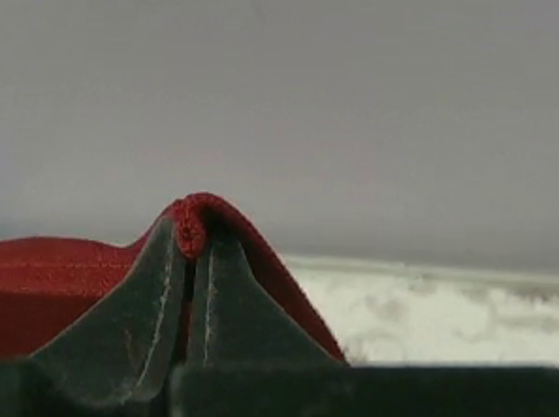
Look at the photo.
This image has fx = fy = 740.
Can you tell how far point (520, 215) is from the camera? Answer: Around 56.8 cm.
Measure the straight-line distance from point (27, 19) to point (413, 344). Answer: Around 41.0 cm.
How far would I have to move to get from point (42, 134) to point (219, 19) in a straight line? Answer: Around 29.0 cm.
